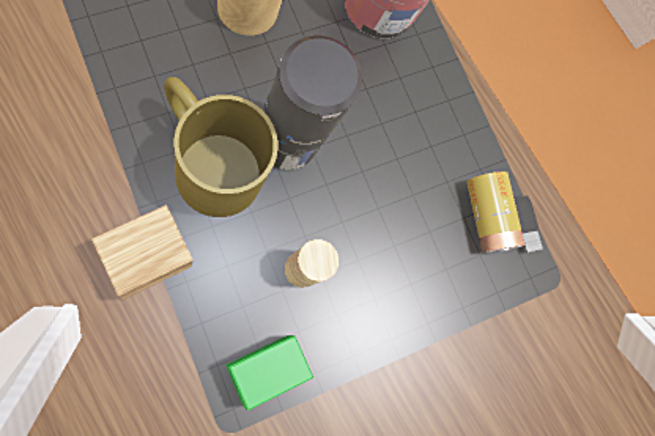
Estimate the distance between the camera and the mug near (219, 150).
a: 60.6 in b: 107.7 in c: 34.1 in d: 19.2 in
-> d
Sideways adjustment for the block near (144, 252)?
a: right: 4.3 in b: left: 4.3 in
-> b
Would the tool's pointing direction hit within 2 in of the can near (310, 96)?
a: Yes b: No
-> a
